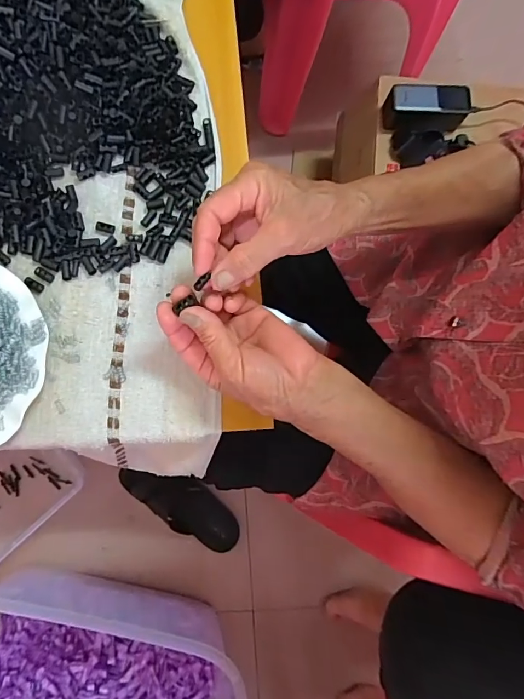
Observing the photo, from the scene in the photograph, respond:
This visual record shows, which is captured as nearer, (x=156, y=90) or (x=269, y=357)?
(x=269, y=357)

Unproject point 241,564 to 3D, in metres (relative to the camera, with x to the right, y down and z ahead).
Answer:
(-0.049, 0.412, 0.856)

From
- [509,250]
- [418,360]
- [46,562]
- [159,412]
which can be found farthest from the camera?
[46,562]

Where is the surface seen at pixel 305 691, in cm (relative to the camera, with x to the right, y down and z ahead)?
(7.9, 71.6, 96.4)

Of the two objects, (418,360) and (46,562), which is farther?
(46,562)

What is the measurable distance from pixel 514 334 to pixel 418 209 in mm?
121

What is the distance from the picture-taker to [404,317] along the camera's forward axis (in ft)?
1.509

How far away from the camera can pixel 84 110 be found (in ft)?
1.317

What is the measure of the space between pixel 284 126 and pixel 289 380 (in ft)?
2.896

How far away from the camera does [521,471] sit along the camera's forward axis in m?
0.300

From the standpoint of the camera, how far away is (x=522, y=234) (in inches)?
13.23

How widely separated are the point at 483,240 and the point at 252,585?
72.5 cm

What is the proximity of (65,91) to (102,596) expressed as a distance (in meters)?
0.742

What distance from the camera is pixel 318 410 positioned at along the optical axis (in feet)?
1.119

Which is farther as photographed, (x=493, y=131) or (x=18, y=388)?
(x=493, y=131)

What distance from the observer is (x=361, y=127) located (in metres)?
0.862

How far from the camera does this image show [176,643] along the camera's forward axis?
0.579 metres

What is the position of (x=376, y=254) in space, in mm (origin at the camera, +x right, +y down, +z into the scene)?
(125, -113, 514)

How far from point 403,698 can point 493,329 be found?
0.323 metres

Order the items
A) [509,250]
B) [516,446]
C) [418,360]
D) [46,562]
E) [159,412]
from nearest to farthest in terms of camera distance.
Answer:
[516,446] < [509,250] < [159,412] < [418,360] < [46,562]

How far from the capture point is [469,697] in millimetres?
396

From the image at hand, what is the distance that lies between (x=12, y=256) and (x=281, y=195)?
273mm

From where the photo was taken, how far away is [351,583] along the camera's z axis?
2.850ft
